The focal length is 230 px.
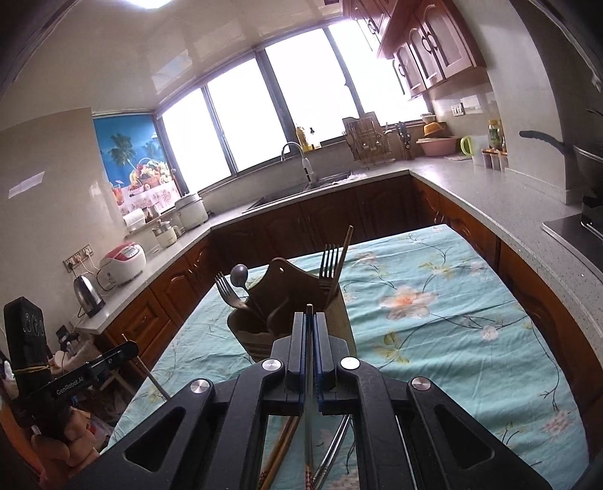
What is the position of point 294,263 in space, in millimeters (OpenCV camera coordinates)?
(-33, 16, 680)

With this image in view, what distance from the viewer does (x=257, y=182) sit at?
1980mm

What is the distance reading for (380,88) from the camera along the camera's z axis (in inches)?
60.53

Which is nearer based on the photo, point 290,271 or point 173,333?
point 290,271

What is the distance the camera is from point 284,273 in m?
0.300

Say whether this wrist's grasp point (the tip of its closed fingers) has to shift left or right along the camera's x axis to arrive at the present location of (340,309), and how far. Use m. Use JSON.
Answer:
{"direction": "right", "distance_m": 0.040}

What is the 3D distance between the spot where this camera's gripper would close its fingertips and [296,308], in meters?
0.174

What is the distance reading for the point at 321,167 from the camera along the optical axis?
180.7 cm

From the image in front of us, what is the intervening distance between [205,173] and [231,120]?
61.7 cm

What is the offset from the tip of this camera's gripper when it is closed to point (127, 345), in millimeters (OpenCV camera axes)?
(-184, 52, 43)

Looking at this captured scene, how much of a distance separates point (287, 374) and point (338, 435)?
23.6cm

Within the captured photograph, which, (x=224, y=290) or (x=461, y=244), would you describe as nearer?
(x=224, y=290)

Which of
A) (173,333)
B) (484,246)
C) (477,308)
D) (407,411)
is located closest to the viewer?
(407,411)

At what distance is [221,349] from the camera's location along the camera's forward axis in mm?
437

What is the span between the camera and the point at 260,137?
1.926 meters

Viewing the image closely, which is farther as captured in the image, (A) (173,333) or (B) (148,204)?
(B) (148,204)

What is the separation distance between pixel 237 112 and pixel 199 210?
1.006 metres

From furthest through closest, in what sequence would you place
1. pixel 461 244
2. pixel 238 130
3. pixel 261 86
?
1. pixel 238 130
2. pixel 261 86
3. pixel 461 244

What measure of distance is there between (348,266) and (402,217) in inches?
37.60

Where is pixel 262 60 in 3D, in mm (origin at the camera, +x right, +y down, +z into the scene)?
(-399, -1816, 1526)

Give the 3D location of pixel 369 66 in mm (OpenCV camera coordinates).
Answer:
(549, -1662, 1449)

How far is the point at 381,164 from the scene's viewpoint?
1530 millimetres

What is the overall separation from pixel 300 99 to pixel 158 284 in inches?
72.12

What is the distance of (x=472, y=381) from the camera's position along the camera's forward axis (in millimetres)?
211

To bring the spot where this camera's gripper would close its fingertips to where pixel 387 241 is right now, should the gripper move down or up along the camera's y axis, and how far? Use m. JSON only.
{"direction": "up", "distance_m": 0.085}

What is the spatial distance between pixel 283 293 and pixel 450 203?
0.744 m

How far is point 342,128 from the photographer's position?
5.824 ft
